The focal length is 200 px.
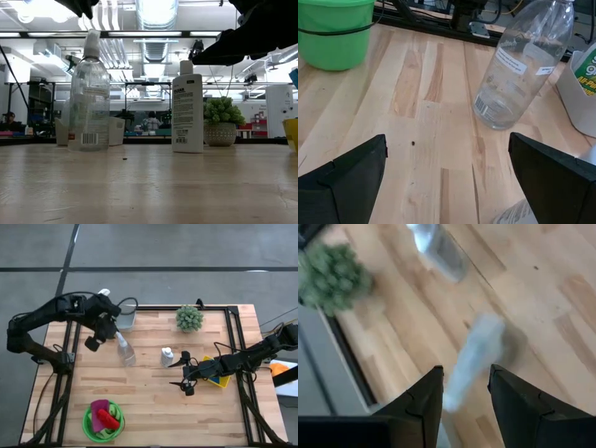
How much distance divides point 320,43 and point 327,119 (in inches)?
4.62

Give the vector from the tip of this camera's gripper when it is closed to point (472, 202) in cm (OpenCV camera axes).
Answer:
(2.7, 9.1, 13.4)

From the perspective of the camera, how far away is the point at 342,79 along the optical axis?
13.44 inches

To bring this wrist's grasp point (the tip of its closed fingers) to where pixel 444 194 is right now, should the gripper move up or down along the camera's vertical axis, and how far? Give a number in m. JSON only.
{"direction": "down", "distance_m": 0.080}

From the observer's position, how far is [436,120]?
0.326 meters

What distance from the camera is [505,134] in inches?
13.43

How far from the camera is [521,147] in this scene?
0.314 feet

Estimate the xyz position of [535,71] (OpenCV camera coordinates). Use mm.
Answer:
(112, -51, 262)

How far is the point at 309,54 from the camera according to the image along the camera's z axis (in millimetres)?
315

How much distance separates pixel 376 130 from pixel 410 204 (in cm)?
11.4

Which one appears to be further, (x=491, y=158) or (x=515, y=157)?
(x=491, y=158)

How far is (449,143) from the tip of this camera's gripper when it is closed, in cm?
19.2

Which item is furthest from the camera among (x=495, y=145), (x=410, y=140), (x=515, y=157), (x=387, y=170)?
(x=495, y=145)

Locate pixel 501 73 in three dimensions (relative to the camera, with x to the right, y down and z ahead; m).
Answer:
(0.074, -0.053, 0.283)

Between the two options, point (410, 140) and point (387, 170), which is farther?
point (410, 140)

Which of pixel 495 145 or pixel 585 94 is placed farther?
pixel 585 94

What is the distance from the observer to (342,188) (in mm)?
61

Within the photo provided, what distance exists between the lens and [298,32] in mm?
278

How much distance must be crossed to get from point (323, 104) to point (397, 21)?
33.9cm

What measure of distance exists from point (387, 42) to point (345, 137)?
28.7cm

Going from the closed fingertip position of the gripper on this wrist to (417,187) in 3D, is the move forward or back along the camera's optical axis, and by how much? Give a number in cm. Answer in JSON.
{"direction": "forward", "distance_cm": 13.1}

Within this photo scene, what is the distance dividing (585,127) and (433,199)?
12.40 inches

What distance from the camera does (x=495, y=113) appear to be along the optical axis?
0.323 m

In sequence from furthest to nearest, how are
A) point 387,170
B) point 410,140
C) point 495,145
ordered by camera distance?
point 495,145
point 410,140
point 387,170

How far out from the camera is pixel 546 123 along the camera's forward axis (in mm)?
389

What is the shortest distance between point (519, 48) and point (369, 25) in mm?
236

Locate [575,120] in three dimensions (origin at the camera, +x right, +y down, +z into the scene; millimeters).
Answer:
(241, 16, 396)
